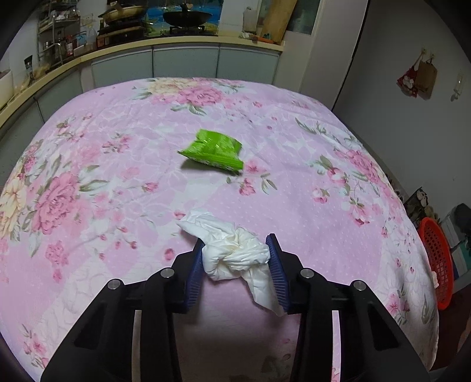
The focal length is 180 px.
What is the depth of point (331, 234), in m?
0.148
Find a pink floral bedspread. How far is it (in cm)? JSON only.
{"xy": [94, 199], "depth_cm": 13.2}
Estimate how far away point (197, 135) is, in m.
0.167
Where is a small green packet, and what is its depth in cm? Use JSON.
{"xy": [215, 149], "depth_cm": 16.4}
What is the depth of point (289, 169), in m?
0.193
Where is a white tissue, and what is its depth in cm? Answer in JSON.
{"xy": [232, 254], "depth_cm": 10.0}
